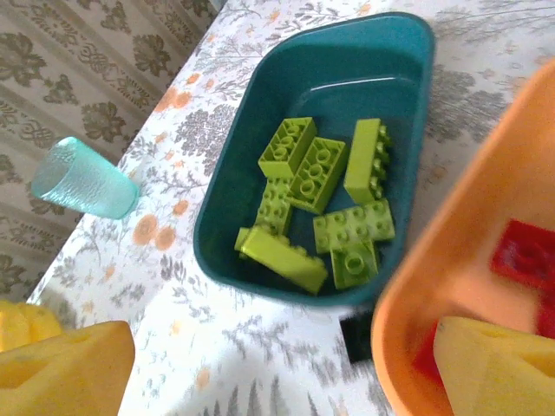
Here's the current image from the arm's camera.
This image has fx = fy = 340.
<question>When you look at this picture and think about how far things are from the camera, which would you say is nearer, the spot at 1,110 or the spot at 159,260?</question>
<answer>spot at 159,260</answer>
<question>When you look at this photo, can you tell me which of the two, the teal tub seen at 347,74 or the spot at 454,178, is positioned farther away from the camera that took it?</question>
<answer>teal tub seen at 347,74</answer>
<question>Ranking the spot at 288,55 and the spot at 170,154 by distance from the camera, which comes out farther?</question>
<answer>spot at 170,154</answer>
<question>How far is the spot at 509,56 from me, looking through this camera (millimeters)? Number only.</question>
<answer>281</answer>
